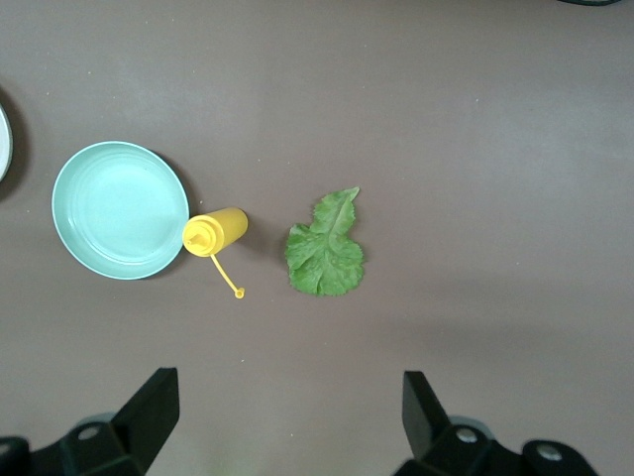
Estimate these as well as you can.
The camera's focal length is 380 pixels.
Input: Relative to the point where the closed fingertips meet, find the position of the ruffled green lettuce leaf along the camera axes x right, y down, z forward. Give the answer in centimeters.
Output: (2.1, -4.8, 39.7)
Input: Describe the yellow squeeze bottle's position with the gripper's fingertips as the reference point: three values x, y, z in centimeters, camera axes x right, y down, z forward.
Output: (-10.2, -6.8, 26.0)
